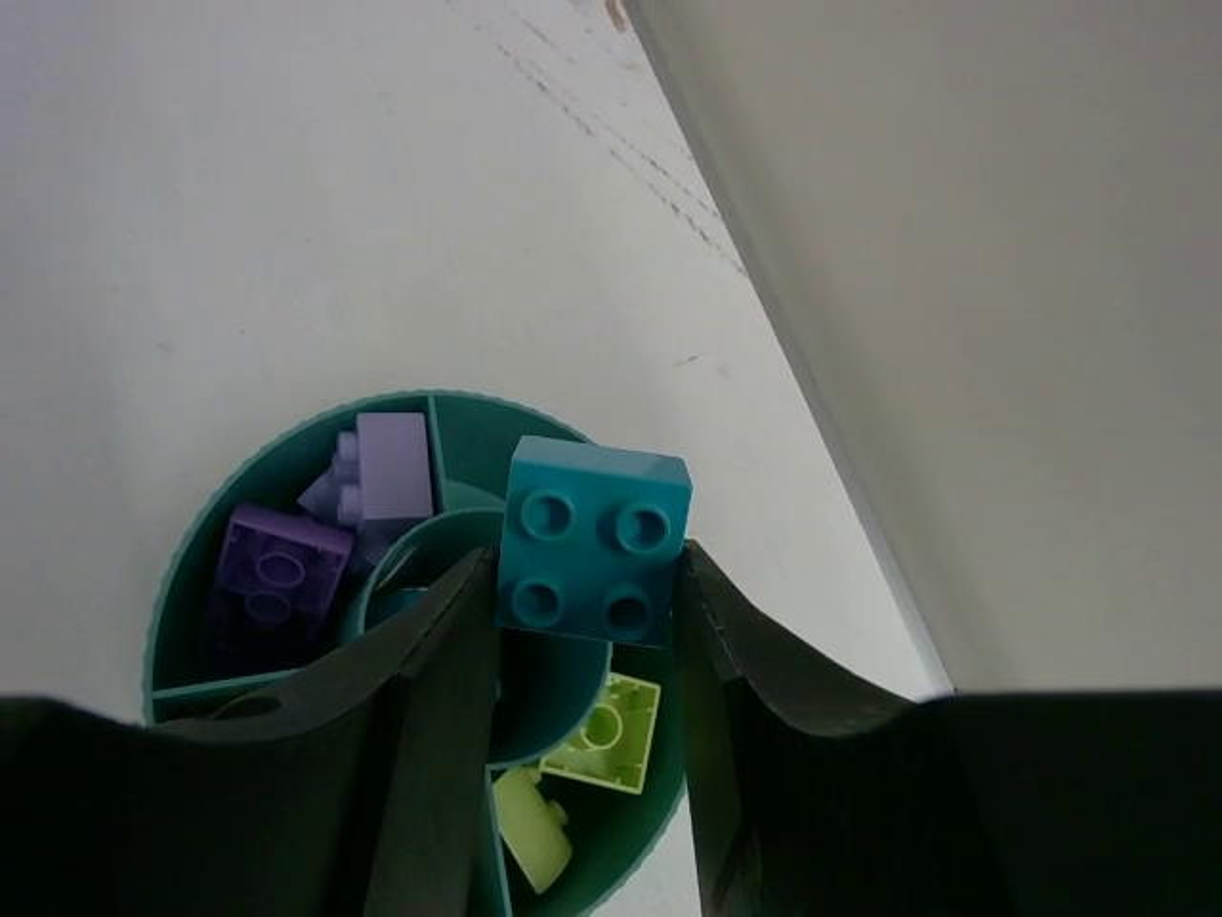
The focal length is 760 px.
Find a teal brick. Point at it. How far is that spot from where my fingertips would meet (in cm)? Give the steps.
Where the fingertips would meet: at (588, 561), depth ≈ 14.9 cm
Teal brick: at (596, 514), depth ≈ 12.8 cm
Forward = object depth - fingertip depth = 12.8 - 14.9 = -2.1 cm
Right of the fingertips ≈ 0.2 cm
Down from the fingertips ≈ -1.1 cm
Straight-line distance = √(forward² + right² + down²) = √((-2.1)² + 0.2² + (-1.1)²) = 2.4 cm
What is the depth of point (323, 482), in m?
0.213
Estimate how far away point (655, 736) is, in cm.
22.8
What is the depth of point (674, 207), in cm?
42.7
